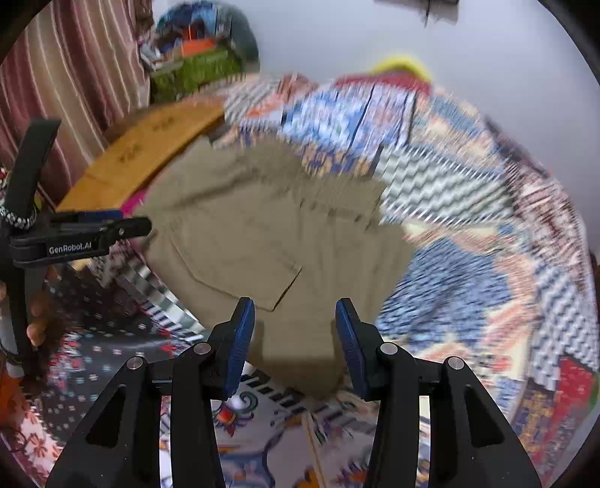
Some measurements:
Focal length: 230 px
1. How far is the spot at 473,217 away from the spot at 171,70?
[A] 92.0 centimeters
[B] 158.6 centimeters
B
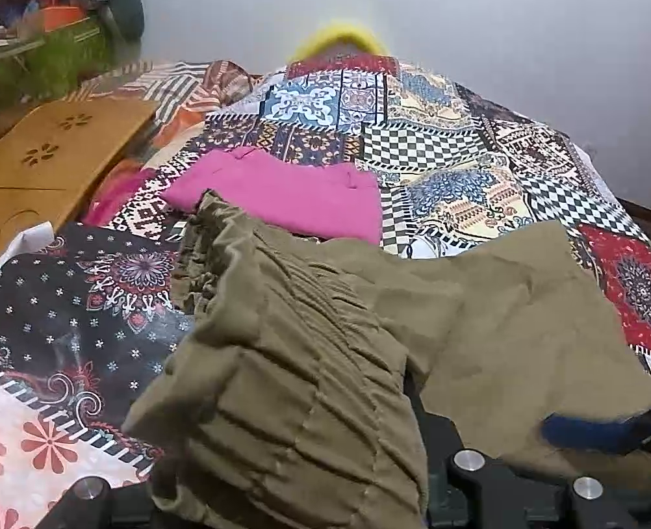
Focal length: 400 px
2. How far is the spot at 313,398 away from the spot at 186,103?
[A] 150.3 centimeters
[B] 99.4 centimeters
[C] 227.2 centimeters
B
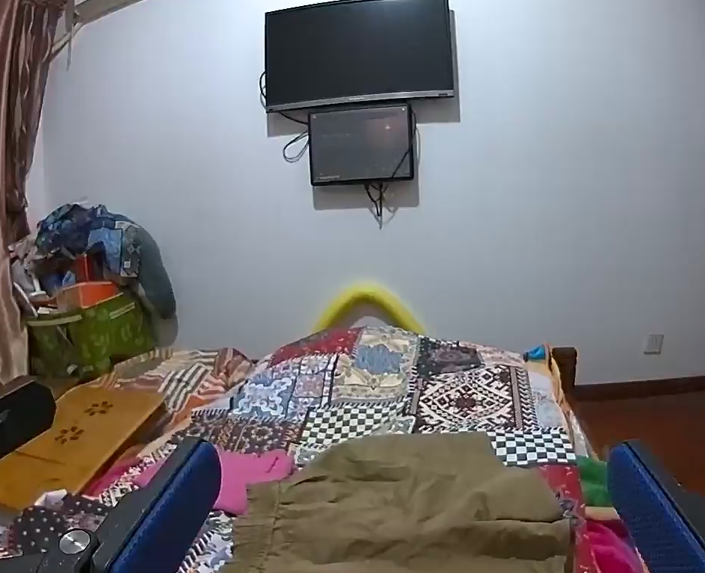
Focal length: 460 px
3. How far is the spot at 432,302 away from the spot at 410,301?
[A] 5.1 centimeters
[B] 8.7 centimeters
B
